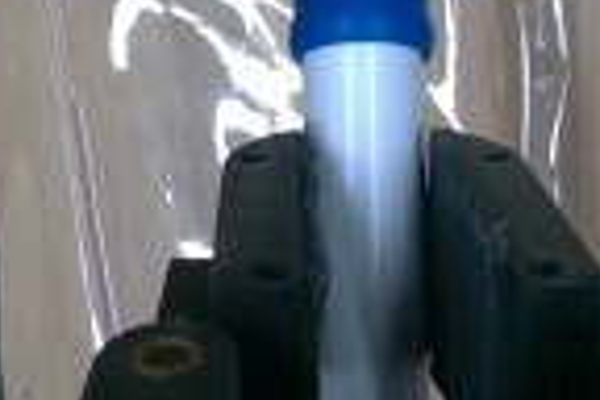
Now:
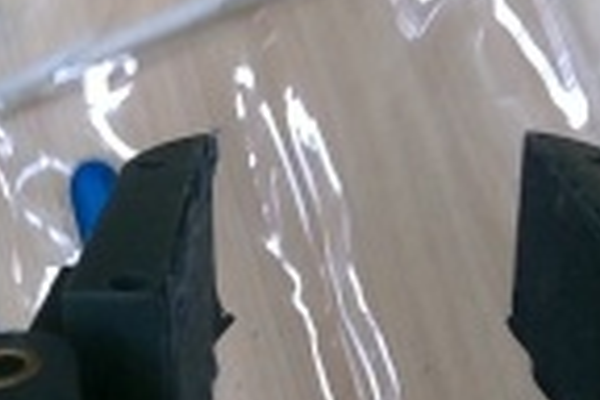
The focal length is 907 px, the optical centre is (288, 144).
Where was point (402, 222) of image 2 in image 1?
out of view
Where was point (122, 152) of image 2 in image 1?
out of view
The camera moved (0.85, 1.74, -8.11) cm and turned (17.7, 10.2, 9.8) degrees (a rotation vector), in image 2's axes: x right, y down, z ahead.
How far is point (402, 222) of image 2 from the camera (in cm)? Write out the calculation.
Match in image 1: out of view, so can't triangulate
Depth by eye ≈ 27.3 cm
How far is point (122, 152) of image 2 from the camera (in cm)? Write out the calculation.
Match in image 1: out of view, so can't triangulate
Depth by eye ≈ 28.1 cm
